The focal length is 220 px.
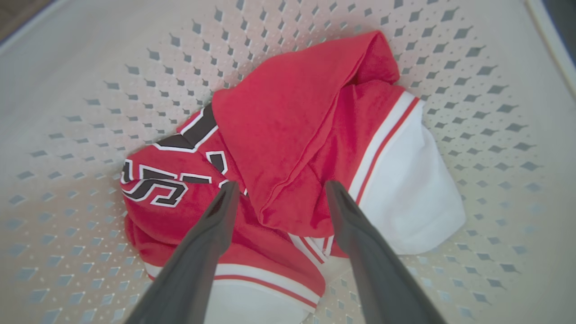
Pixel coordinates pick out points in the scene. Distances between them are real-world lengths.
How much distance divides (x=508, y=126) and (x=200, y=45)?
17.5cm

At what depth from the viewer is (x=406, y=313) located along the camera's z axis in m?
0.053

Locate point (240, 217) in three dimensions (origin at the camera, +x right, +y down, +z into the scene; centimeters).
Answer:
(-3.7, 5.0, 17.8)

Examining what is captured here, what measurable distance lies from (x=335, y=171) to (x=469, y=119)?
9.3cm

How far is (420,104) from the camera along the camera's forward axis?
0.148 m

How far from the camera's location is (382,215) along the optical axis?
0.582 feet

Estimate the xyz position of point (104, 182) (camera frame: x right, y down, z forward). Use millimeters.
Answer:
(-123, 18, 144)

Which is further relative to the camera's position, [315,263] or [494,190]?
[315,263]

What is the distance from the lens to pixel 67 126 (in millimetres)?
90

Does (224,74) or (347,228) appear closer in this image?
(347,228)

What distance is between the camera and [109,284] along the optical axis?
0.436 ft

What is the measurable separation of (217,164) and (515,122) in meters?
0.193

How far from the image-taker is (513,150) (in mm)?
125

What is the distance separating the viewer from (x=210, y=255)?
71 millimetres

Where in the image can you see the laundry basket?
(90,67)

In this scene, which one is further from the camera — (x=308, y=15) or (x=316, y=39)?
(x=316, y=39)

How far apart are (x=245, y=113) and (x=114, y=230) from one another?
12.7 centimetres

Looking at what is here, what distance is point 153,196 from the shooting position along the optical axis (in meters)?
0.161
